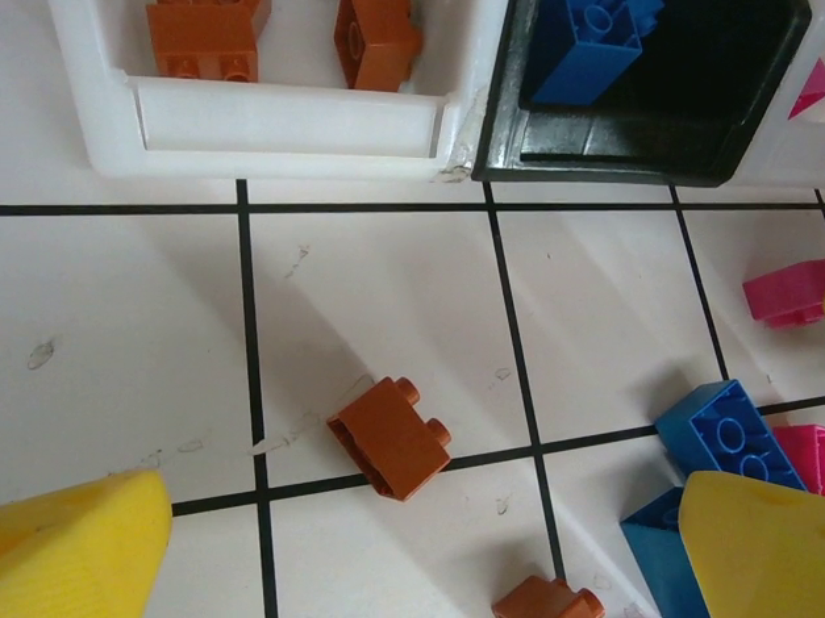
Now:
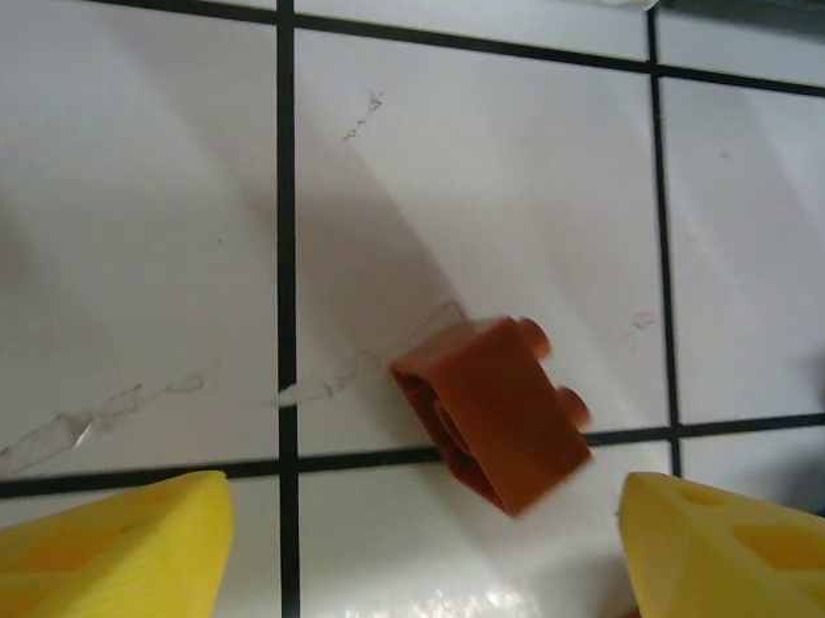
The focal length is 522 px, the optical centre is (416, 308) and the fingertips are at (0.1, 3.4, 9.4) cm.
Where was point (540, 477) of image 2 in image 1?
[417, 475]
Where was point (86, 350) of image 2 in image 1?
[125, 430]
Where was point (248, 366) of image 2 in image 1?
[231, 430]
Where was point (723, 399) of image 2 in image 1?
[570, 422]
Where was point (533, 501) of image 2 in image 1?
[414, 490]
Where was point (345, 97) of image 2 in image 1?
[284, 252]
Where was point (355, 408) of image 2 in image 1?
[306, 451]
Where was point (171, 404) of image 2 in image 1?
[182, 460]
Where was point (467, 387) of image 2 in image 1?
[365, 422]
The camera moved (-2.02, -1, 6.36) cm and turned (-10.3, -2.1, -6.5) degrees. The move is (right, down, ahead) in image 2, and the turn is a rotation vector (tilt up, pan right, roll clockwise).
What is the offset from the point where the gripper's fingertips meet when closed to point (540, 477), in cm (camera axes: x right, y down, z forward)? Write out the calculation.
In image 1: (417, 475)
Lens distortion: small
Corrected for the turn = (417, 475) rotated by (10.3, 2.1, 6.5) degrees = (423, 377)
Shift in x = 423 - 540 = -117 px
Pixels from centre = 423 - 416 = 7 px
Depth = (focal length × move right - pixels from centre × move ahead) / shift = (522 × (-2.02) - 7 × 6.36) / (-117) = (-1054.44 - 44.52) / (-117) = -1098.96 / (-117) = 9.4 cm
Right of the camera = (x - centre x) × depth / focal length = (540 - 416) × 9.4 / 522 = 2.2 cm
Down from the camera = (y - centre y) × depth / focal length = (477 - 308) × 9.4 / 522 = 3.0 cm
From the fingertips = (right, down, depth) - fingertips = (2.2, 3.0, 9.4) - (0.1, 3.4, 9.4) = (2.1, -0.4, 0.0) cm
Between the fingers? maybe
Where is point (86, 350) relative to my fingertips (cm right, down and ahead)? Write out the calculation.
In image 1: (125, 430)
Lens distortion: small
Corrected for the turn = (125, 430) rotated by (10.3, 2.1, 6.5) degrees = (149, 302)
Shift in x = 149 - 86 = 63 px
Pixels from centre = 149 - 416 = -267 px
Depth = (focal length × move right - pixels from centre × move ahead) / shift = (522 × (-2.02) - (-267) × 6.36) / 63 = (-1054.44 - (-1698.12)) / 63 = 643.68 / 63 = 10.2 cm
Right of the camera = (x - centre x) × depth / focal length = (86 - 416) × 10.2 / 522 = -6.4 cm
Down from the camera = (y - centre y) × depth / focal length = (350 - 308) × 10.2 / 522 = 0.8 cm
From the fingertips = (right, down, depth) - fingertips = (-6.4, 0.8, 10.2) - (0.1, 3.4, 9.4) = (-6.5, -2.6, 0.8) cm
Between the fingers? no
